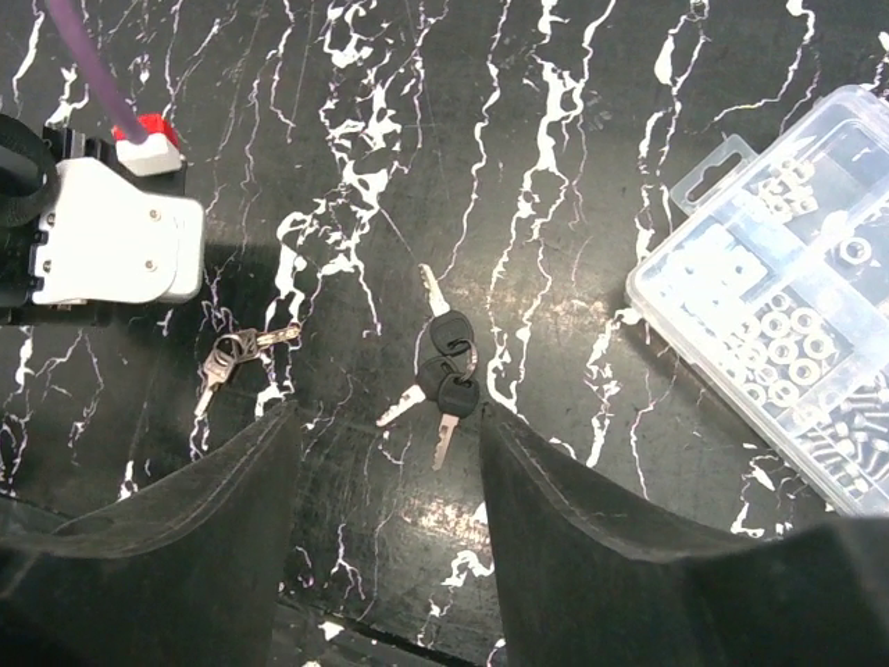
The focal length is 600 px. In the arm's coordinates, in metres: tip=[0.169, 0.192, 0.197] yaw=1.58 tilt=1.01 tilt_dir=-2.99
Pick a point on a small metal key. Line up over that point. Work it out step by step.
Small metal key: at (457, 399)
Spot straight below the gripper: (464, 415)
Gap right in the image ≈ -0.003 m
Gap up in the image ≈ 0.008 m
Image right, in the arm's axes = (cos(yaw), sin(yaw)) = (cos(1.58), sin(1.58)) = (-0.009, 1.000)
Image up, in the arm's axes = (-sin(yaw), cos(yaw)) = (-1.000, -0.009)
Move = gap right × image right + gap up × image up = -0.003 × (-0.009, 1.000) + 0.008 × (-1.000, -0.009) = (-0.008, -0.003) m
Goal = tip + move = (0.169, 0.192) + (-0.008, -0.003) = (0.161, 0.189) m
Length of the move = √((-0.008)² + (-0.003)²) = 0.009 m
Already lined up (within 0.02 m)? 0.009 < 0.02, so yes
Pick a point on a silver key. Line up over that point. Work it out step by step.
Silver key: at (436, 302)
Spot straight below the gripper: (464, 415)
Gap right in the image ≈ -0.013 m
Gap up in the image ≈ 0.062 m
Image right, in the arm's axes = (cos(yaw), sin(yaw)) = (cos(1.58), sin(1.58)) = (-0.009, 1.000)
Image up, in the arm's axes = (-sin(yaw), cos(yaw)) = (-1.000, -0.009)
Move = gap right × image right + gap up × image up = -0.013 × (-0.009, 1.000) + 0.062 × (-1.000, -0.009) = (-0.062, -0.014) m
Goal = tip + move = (0.169, 0.192) + (-0.062, -0.014) = (0.107, 0.178) m
Length of the move = √((-0.062)² + (-0.014)²) = 0.064 m
Already lined up (within 0.02 m)? 0.064 ≥ 0.02, so no
